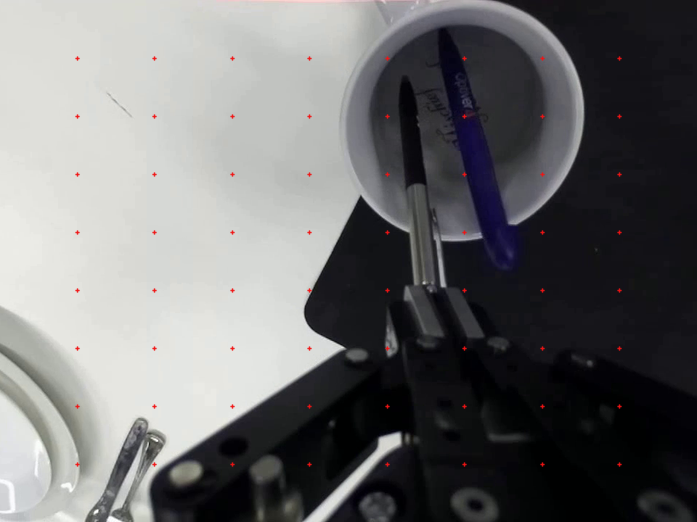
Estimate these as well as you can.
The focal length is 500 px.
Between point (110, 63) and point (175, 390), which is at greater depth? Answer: point (175, 390)
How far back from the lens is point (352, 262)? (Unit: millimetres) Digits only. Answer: 327
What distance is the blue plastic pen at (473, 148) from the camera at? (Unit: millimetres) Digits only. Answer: 204
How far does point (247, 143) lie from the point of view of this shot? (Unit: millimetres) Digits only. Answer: 307
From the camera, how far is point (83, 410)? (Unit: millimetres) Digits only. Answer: 436
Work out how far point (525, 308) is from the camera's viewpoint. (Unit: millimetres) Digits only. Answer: 317
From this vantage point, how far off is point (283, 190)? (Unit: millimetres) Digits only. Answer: 316
